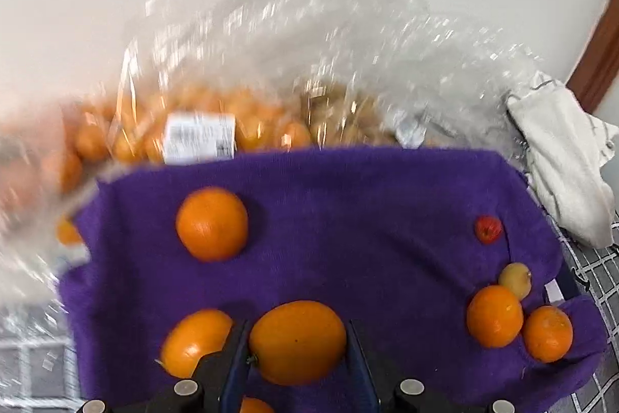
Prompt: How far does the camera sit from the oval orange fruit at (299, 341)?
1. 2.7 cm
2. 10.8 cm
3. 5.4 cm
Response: 2

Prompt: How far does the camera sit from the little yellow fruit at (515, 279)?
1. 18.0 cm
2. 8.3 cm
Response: 1

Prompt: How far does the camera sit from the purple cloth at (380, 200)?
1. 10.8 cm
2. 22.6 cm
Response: 2

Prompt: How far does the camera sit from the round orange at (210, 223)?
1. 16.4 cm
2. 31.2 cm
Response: 1

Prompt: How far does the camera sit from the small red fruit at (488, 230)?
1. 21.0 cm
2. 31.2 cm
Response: 1

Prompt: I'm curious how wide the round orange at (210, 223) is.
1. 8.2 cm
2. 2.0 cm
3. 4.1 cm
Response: 3

